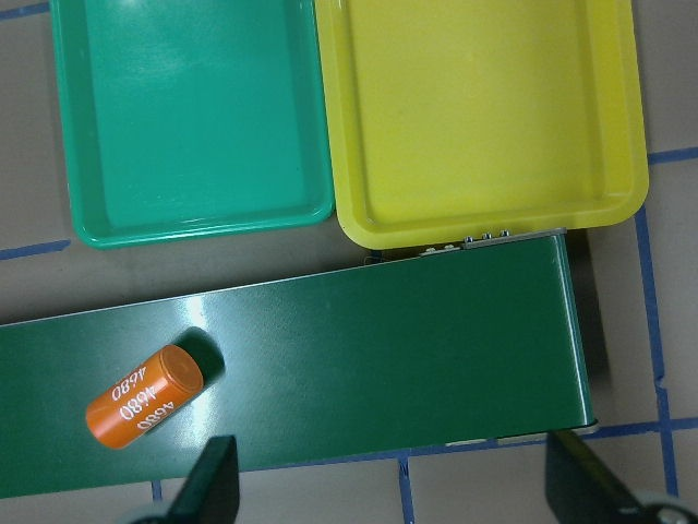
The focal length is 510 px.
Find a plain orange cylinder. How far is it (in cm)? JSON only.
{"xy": [168, 379], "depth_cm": 39.7}
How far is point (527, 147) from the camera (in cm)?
46.0
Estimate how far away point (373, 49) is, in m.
0.47
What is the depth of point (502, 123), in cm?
46.1
